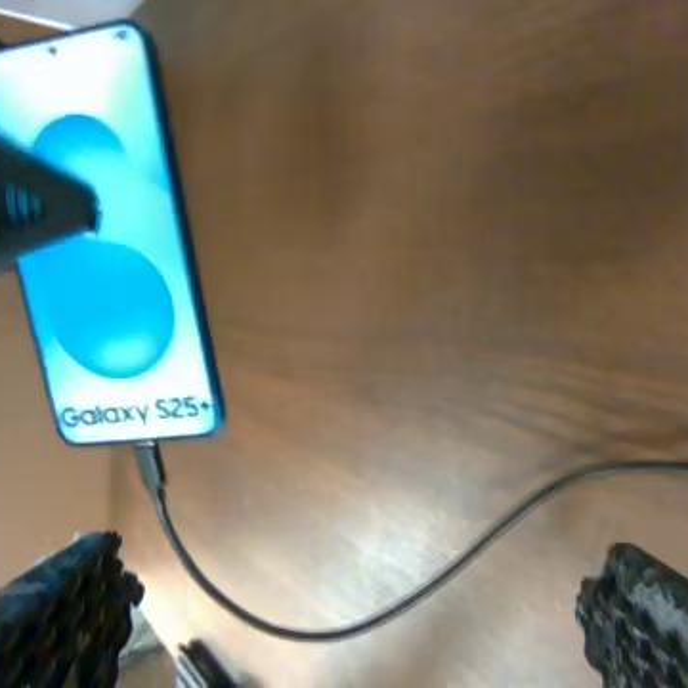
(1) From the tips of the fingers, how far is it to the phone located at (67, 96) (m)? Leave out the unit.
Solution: 0.215
